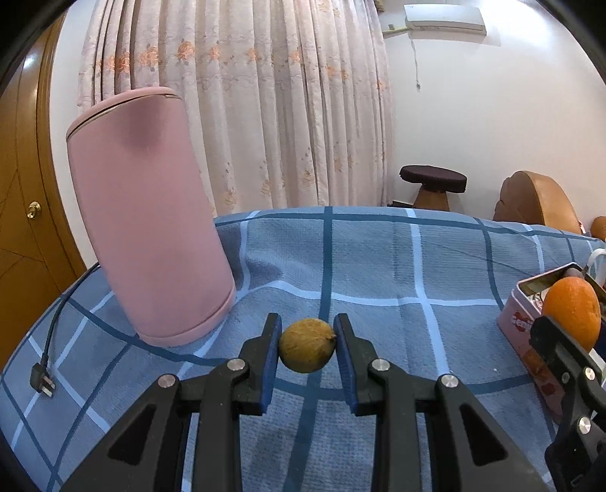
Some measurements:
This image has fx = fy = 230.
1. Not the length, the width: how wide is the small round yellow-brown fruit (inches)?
1.0 in
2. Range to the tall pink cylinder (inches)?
5.9 in
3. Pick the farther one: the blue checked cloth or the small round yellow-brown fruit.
The blue checked cloth
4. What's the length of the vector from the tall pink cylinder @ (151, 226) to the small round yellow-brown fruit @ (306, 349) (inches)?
5.7 in
